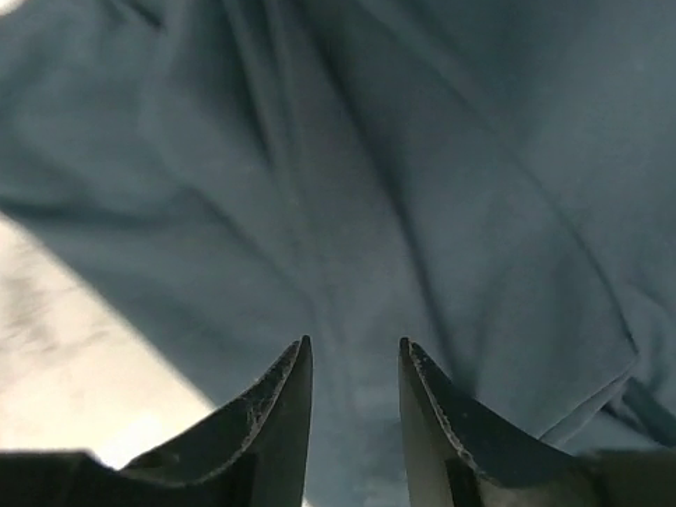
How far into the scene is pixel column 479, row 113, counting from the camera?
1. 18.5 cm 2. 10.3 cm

1. 18.5 cm

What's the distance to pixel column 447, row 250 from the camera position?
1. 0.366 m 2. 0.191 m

2. 0.191 m

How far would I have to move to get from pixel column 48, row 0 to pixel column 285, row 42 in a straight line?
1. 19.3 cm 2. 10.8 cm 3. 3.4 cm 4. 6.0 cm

2. 10.8 cm

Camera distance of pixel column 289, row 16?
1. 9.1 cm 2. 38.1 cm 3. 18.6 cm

3. 18.6 cm

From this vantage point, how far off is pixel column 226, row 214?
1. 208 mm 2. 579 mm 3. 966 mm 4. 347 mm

1. 208 mm

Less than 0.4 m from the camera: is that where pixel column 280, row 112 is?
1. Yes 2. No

1. Yes

